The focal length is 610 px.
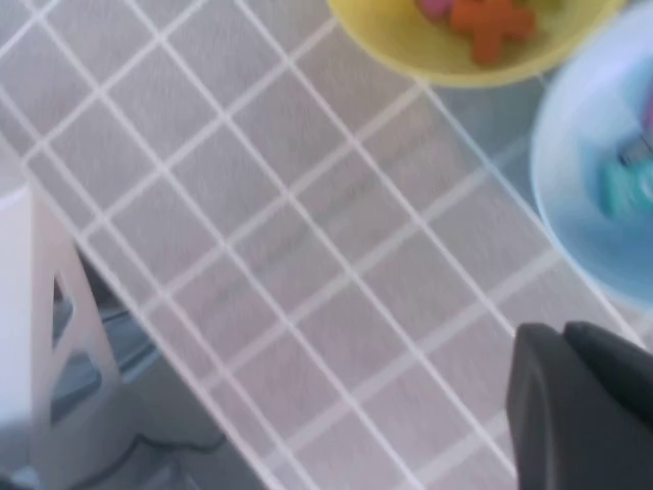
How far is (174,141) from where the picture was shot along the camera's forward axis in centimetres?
30.3

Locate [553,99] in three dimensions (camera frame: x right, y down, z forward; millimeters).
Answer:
(95, -61, 250)

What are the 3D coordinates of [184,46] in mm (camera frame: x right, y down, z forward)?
(-65, -100, 300)

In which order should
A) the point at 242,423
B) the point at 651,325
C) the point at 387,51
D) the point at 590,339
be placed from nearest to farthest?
the point at 590,339 → the point at 387,51 → the point at 651,325 → the point at 242,423

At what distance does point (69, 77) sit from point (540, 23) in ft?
0.732

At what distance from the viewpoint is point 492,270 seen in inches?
11.04

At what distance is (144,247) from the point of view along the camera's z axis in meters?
0.308

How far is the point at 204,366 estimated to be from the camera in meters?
0.305

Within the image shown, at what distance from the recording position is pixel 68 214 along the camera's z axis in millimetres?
313

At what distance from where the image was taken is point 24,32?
1.030ft

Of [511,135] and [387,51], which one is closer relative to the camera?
[387,51]

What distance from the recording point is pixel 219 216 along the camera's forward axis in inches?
11.84

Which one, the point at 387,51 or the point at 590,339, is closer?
the point at 590,339

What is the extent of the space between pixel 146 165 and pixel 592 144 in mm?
206

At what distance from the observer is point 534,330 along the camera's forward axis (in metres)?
0.111

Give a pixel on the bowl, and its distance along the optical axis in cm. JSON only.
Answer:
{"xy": [408, 56], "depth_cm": 24.9}

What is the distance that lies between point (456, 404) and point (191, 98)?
19.2cm

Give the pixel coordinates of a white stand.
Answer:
(42, 337)

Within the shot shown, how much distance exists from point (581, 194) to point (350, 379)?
0.132 metres
